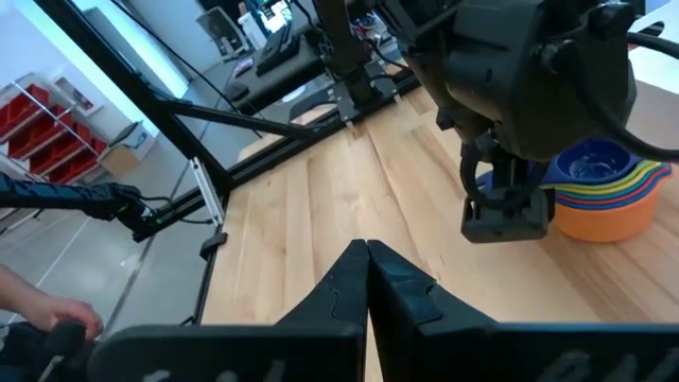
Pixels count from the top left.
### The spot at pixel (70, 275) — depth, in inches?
123.0 inches.

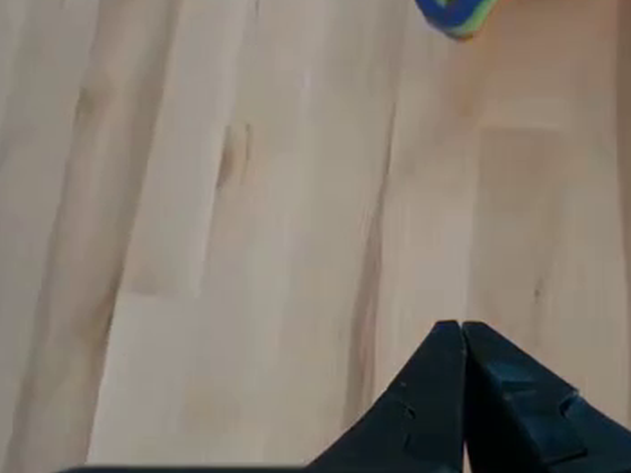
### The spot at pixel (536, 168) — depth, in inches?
11.1 inches.

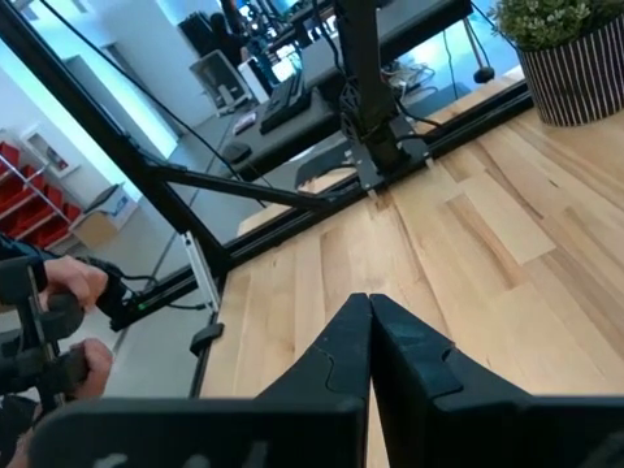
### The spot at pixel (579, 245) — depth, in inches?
16.1 inches.

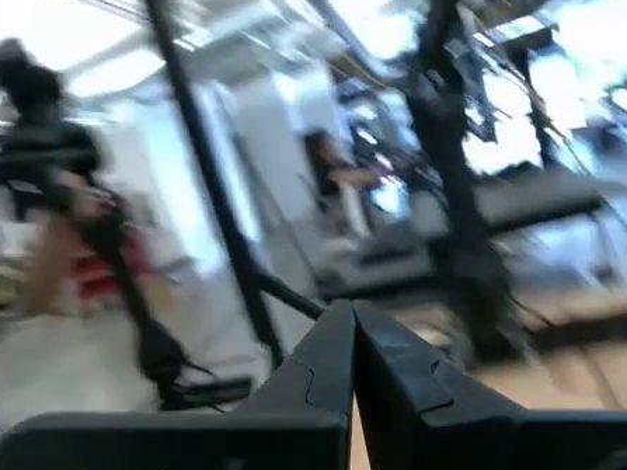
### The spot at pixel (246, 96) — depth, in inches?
184.5 inches.

